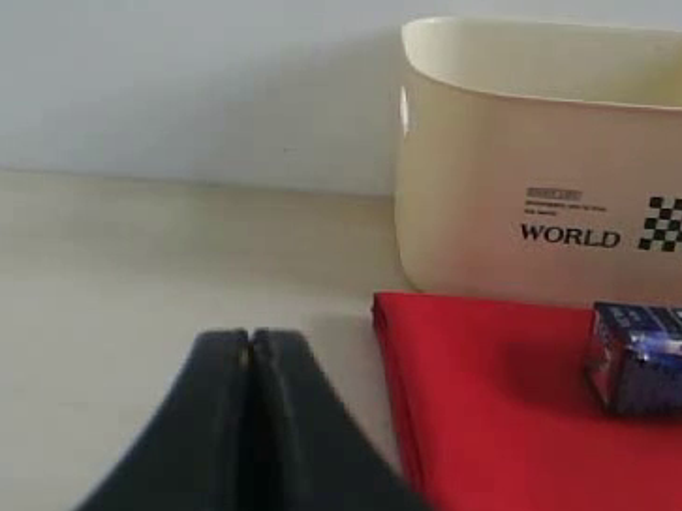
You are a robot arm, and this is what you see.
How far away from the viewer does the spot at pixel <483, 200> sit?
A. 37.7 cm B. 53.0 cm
B
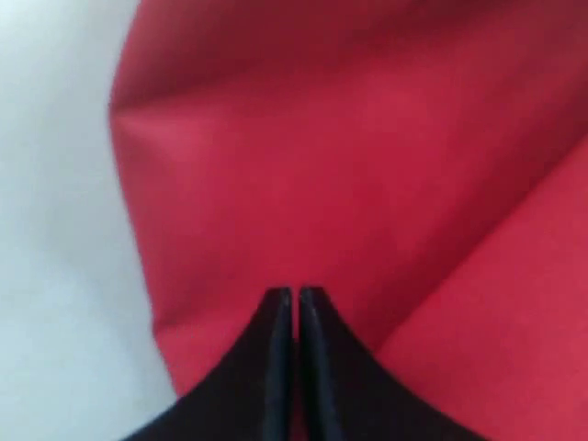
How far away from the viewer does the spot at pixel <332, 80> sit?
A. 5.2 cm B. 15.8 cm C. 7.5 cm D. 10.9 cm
B
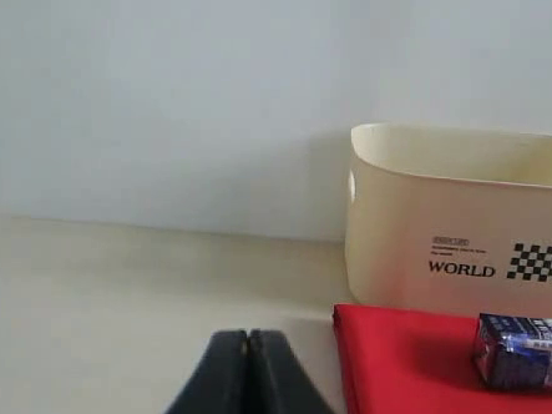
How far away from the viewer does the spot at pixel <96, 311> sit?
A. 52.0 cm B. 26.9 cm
A
